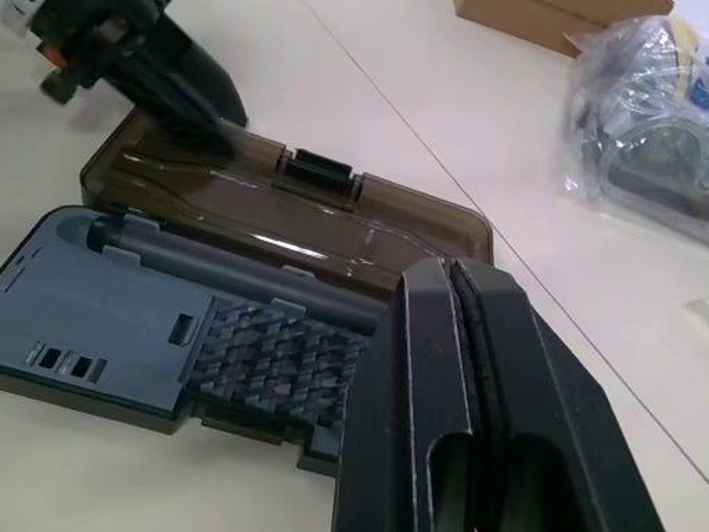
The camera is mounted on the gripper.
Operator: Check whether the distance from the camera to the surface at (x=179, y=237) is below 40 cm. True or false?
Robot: True.
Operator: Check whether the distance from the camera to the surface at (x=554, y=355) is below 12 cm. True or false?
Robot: True.
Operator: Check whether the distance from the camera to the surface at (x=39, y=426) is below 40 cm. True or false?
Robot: True.
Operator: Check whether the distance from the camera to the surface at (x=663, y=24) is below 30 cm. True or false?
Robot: False.
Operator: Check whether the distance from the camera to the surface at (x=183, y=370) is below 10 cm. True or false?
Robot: False.
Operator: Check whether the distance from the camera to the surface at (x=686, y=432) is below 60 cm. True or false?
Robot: True.
